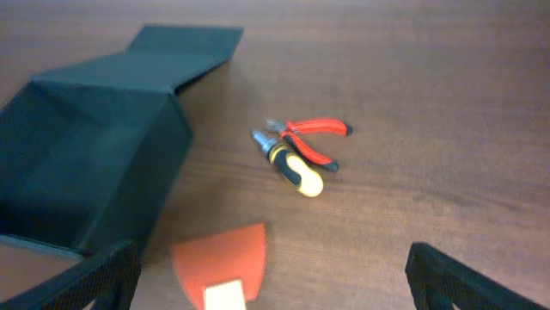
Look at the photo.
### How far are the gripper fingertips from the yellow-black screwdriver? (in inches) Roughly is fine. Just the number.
8

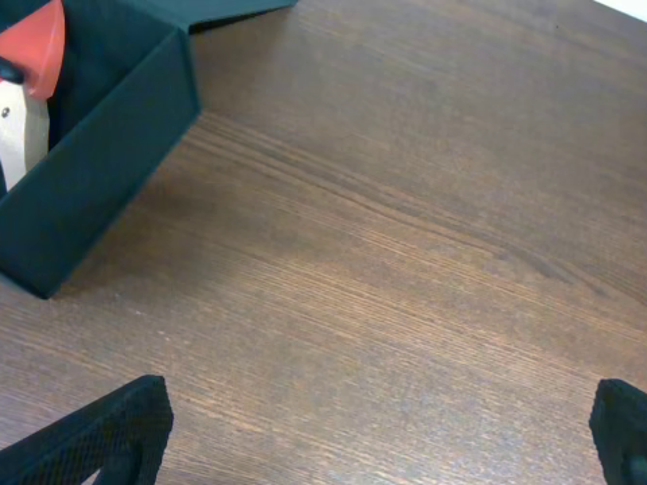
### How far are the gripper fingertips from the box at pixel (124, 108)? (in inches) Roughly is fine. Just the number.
10

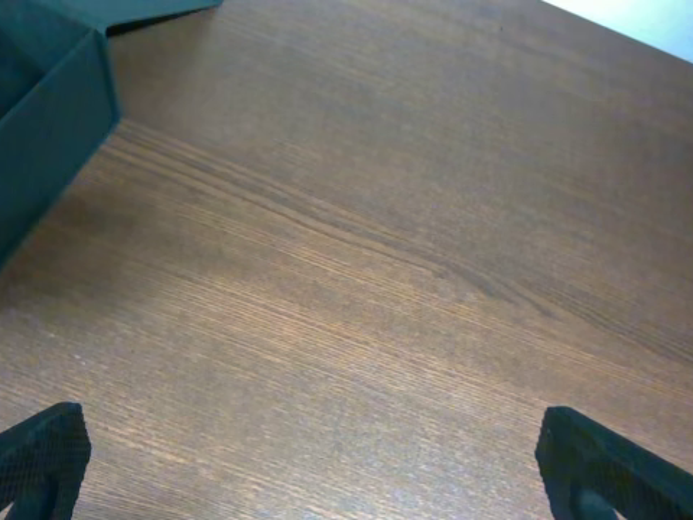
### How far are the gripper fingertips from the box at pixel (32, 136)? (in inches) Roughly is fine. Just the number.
10

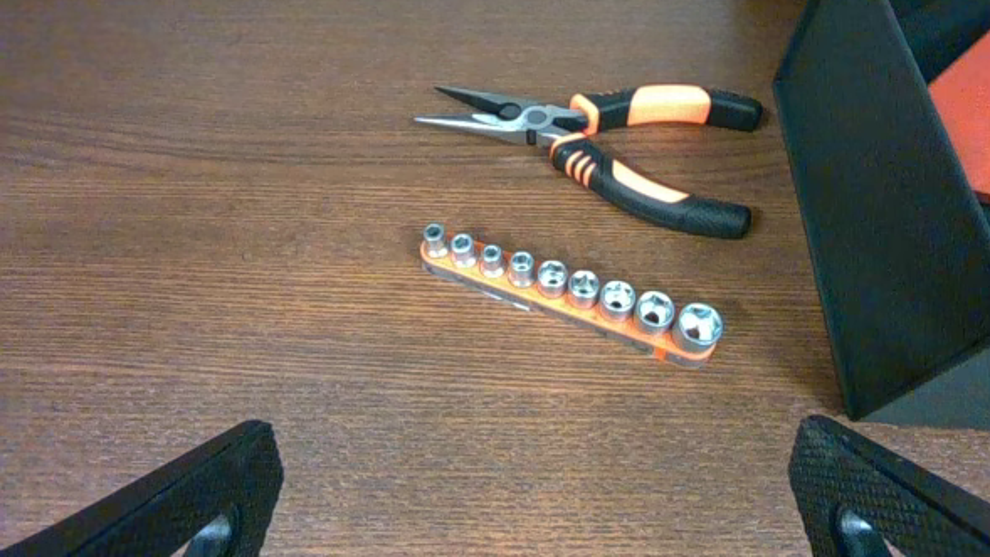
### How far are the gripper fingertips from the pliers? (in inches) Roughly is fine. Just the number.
8

